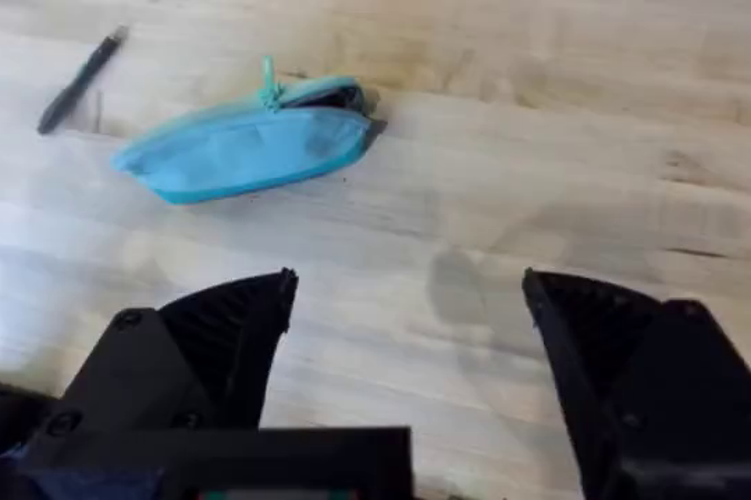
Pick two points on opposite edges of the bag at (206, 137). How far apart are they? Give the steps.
True size ≈ 22.5 cm
Endpoints: (113, 161), (363, 98)
Apparent size = √((363 − 113)² + (161 − 98)²) = 258 px
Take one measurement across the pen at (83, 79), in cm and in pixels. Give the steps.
True size ≈ 14.8 cm
Endpoints: (39, 132), (127, 28)
Apparent size = √((127 − 39)² + (132 − 28)²) = 136 px
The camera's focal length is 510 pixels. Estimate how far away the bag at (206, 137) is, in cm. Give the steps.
Distance from the camera = focal length × true size / apparent size = 510 × 22.5 / 258 = 44.5 cm
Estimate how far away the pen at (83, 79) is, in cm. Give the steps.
Distance from the camera = focal length × true size / apparent size = 510 × 14.8 / 136 = 55.5 cm
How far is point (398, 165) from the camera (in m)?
0.492
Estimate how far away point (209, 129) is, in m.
0.419
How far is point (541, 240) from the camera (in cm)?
47.0
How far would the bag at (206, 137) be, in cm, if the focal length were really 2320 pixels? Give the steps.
Distance from the camera = focal length × true size / apparent size = 2320 × 22.5 / 258 = 202.3 cm
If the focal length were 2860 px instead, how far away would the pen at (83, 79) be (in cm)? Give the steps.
Distance from the camera = focal length × true size / apparent size = 2860 × 14.8 / 136 = 311.2 cm
